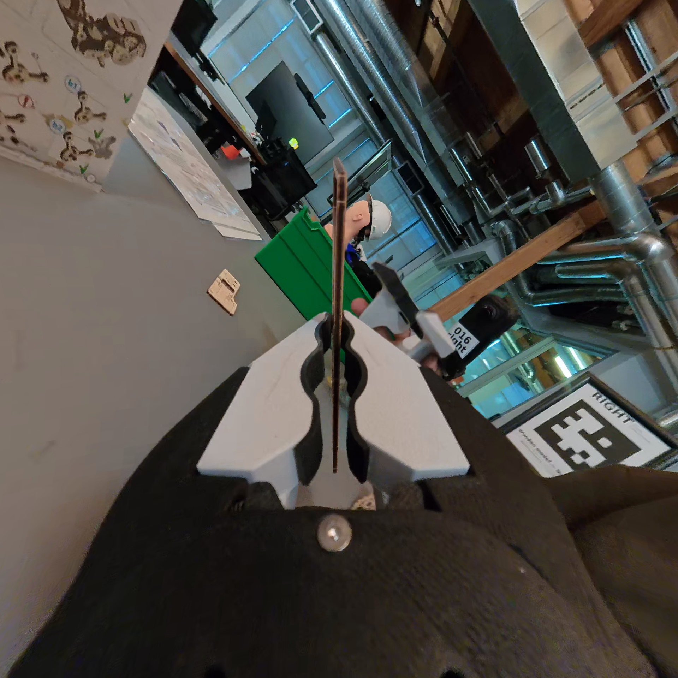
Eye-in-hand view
**please estimate depth for the point at (25, 235)
In metres, please.**
0.13 metres.

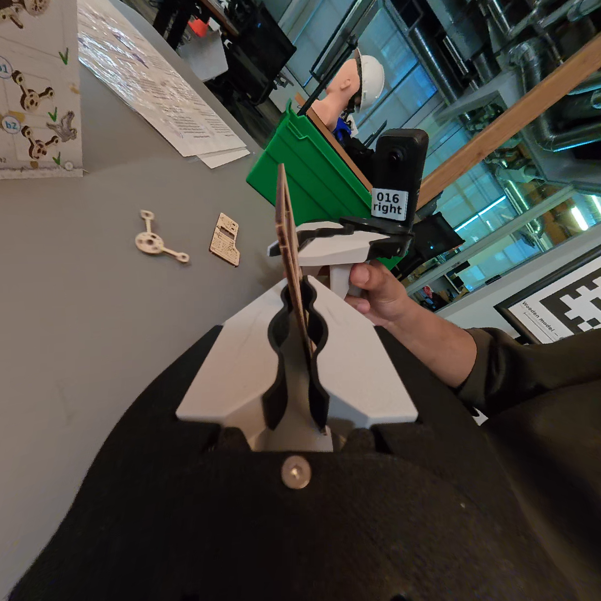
**please estimate depth for the point at (573, 118)
In metres, please.**
2.69 metres.

